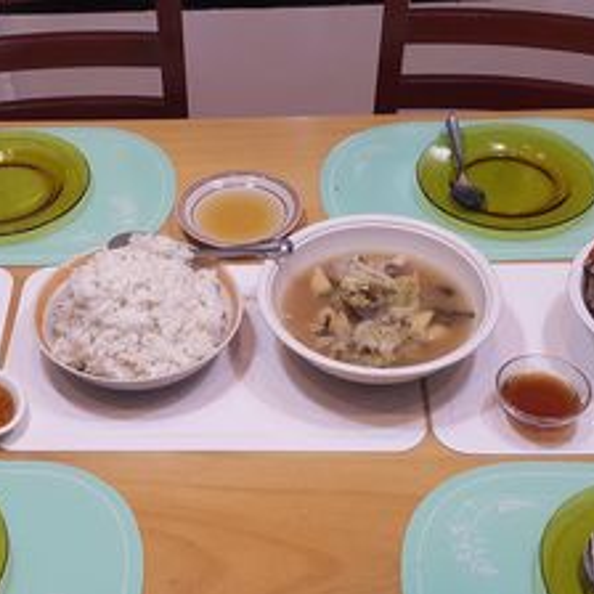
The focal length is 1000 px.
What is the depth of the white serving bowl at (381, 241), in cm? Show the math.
Edge pixels: (256, 299), (500, 299)
Real span across the view ≈ 32.4 cm
Apparent span = 500 − 256 = 244 px
Distance = focal length × real span / apparent span = 1000 × 32.4 / 244 = 132.8 cm
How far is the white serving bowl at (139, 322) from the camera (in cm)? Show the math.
Edge pixels: (36, 312), (243, 312)
Real span across the view ≈ 26.2 cm
Apparent span = 243 − 36 = 207 px
Distance = focal length × real span / apparent span = 1000 × 26.2 / 207 = 126.6 cm
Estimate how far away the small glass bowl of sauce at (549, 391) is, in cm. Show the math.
Edge pixels: (495, 390), (592, 391)
Real span across the view ≈ 11.6 cm
Apparent span = √((592 − 495)² + (391 − 390)²) = 97 px
Distance = focal length × real span / apparent span = 1000 × 11.6 / 97 = 119.6 cm
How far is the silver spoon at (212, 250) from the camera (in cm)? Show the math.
Edge pixels: (107, 242), (293, 249)
Real span across the view ≈ 24.6 cm
Apparent span = √((293 − 107)² + (249 − 242)²) = 186 px
Distance = focal length × real span / apparent span = 1000 × 24.6 / 186 = 132.3 cm
